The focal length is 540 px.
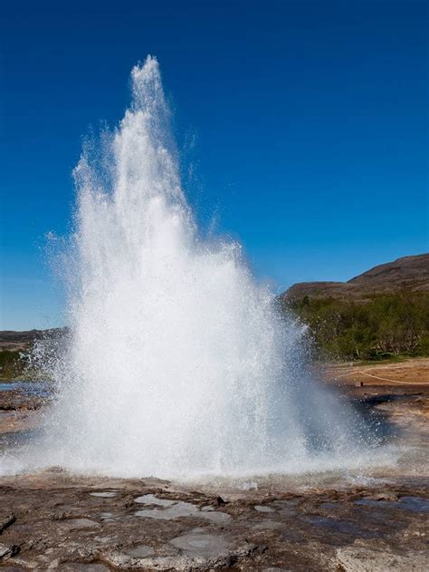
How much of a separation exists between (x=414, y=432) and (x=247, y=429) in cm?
709

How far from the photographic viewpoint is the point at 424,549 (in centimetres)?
648

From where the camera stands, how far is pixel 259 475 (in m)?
10.6

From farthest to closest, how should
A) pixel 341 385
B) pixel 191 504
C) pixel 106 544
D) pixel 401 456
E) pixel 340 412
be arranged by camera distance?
pixel 341 385, pixel 340 412, pixel 401 456, pixel 191 504, pixel 106 544

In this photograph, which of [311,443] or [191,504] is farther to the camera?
[311,443]

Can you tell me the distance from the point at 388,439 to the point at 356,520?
8.43 meters

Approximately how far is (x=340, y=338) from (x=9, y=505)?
57.4 metres

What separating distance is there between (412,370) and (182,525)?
38695mm

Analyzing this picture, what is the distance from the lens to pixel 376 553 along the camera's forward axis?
633 centimetres

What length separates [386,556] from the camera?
6.23 meters

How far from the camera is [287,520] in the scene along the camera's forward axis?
7.68 meters

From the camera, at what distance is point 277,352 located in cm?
1430

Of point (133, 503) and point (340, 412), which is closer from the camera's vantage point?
point (133, 503)

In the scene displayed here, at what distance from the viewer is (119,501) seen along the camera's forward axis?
8734 millimetres

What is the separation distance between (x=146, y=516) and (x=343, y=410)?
15.9 metres

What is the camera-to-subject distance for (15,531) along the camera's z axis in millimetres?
7320

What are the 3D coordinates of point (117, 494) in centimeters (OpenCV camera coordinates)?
(-166, 356, 925)

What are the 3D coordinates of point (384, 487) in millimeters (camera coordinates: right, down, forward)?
(3065, 3629, 9766)

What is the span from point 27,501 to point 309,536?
467cm

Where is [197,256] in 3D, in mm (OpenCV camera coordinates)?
(-472, -842, 15250)

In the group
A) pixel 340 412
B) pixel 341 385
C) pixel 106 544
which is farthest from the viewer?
pixel 341 385

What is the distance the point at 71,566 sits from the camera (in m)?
6.06

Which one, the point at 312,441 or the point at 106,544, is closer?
the point at 106,544
